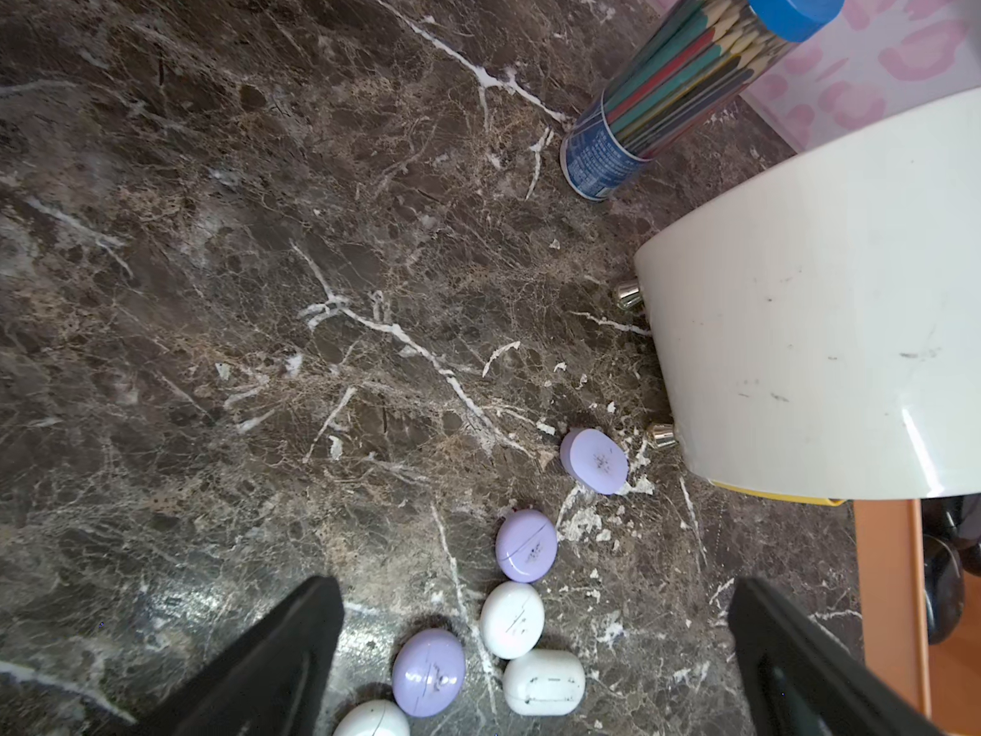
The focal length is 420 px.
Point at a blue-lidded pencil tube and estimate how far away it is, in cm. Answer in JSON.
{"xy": [724, 35], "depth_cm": 22.9}
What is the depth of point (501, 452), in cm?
33.5
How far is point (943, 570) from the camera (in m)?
0.227
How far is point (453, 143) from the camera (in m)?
0.341
